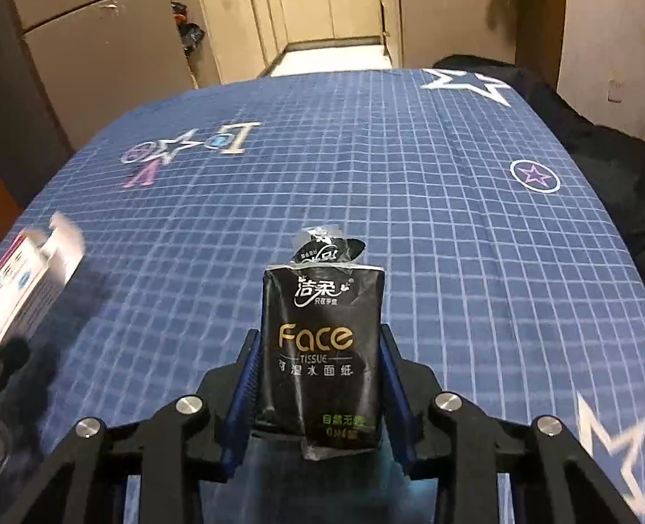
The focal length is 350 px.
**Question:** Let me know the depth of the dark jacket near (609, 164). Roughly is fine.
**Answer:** Roughly 28 in.

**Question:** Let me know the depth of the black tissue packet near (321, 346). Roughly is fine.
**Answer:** Roughly 4 in.

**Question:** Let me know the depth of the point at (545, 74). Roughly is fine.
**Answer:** Roughly 38 in.

